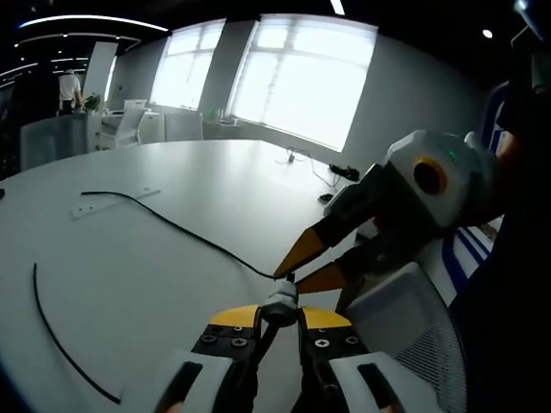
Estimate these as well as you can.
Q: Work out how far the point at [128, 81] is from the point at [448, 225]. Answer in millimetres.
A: 7205 millimetres
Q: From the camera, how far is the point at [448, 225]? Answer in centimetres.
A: 11.2 centimetres
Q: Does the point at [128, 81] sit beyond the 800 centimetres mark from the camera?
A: no
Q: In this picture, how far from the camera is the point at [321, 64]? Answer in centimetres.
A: 218.1 centimetres
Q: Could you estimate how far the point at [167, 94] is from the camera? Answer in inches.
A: 140.7 inches
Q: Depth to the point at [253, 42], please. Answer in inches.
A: 98.5 inches
